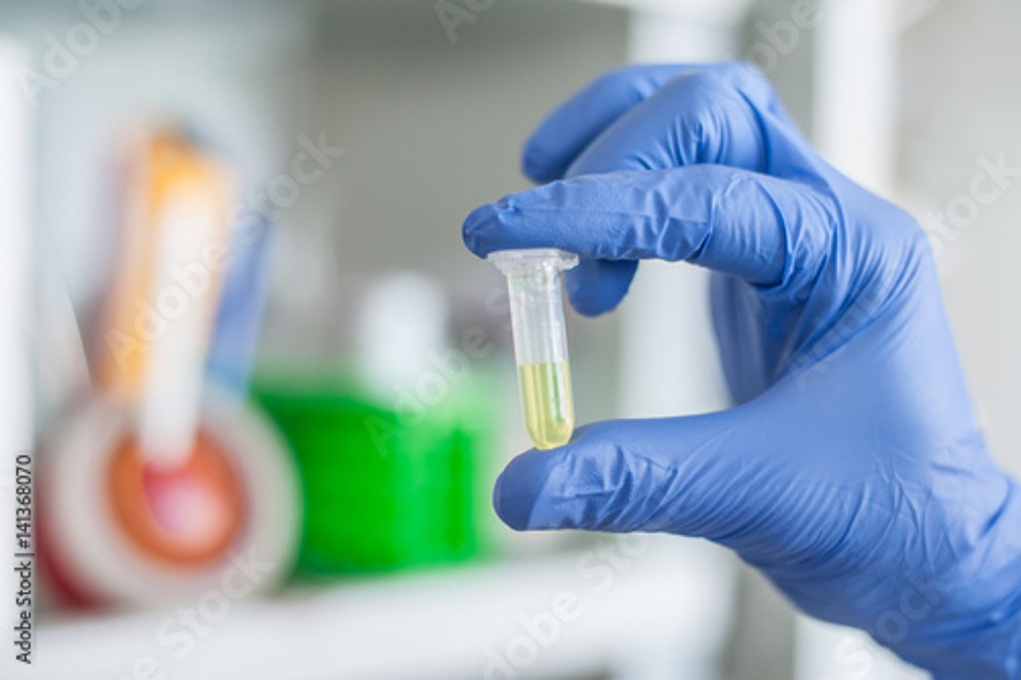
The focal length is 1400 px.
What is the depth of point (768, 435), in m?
0.29
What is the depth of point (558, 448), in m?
0.27
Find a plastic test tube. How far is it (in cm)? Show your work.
Position in the image: (540, 342)
Opposite edges: (529, 250), (552, 448)
Apparent size = √((552 − 529)² + (448 − 250)²) = 199 px
Actual size ≈ 3.9 cm
Distance = focal length × actual size / apparent size = 1400 × 3.9 / 199 = 27.4 cm
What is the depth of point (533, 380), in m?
0.28
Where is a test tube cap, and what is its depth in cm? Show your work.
Position in the image: (531, 258)
Opposite edges: (487, 258), (576, 258)
Apparent size = 576 − 487 = 89 px
Actual size ≈ 1.7 cm
Distance = focal length × actual size / apparent size = 1400 × 1.7 / 89 = 26.7 cm
